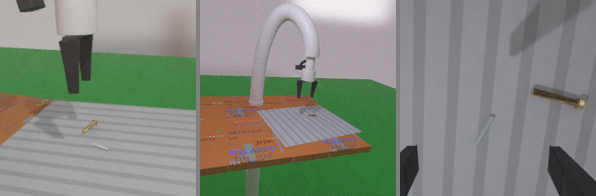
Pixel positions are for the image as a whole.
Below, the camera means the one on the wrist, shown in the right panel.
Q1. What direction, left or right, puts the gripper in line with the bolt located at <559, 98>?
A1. Right, as far as I can tell.

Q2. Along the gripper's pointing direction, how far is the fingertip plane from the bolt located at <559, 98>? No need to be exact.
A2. Something like 0.11m.

